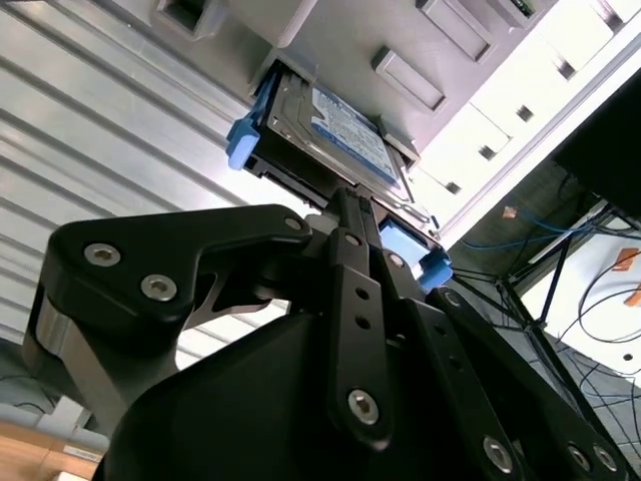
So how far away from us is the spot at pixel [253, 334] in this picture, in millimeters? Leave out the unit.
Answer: 78
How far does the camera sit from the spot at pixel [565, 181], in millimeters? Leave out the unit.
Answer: 1251
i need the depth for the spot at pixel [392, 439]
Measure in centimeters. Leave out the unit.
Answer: 6.7
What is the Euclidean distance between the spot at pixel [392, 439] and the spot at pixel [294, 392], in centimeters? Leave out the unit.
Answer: 1.8
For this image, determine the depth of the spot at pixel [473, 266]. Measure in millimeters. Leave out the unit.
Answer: 1430
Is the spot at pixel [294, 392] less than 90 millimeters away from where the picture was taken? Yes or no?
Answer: yes
